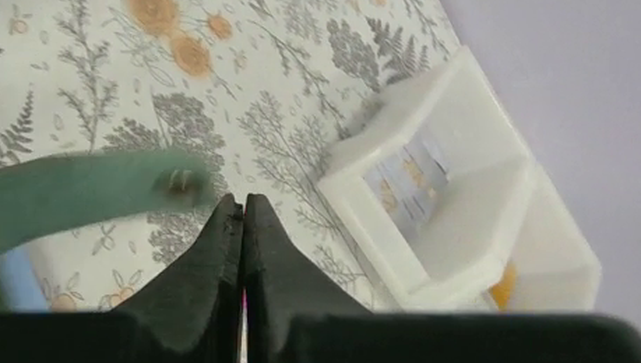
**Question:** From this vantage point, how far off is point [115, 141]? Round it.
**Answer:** ~34 centimeters

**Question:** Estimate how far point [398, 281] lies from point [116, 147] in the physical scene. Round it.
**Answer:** ~22 centimeters

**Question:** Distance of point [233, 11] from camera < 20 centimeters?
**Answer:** No

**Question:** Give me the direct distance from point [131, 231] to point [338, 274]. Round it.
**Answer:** ~17 centimeters

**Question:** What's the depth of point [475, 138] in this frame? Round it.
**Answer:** ~54 centimeters

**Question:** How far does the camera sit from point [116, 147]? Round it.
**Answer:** ~34 centimeters

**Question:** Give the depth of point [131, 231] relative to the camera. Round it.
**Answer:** ~34 centimeters

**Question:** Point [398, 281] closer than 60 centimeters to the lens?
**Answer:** Yes

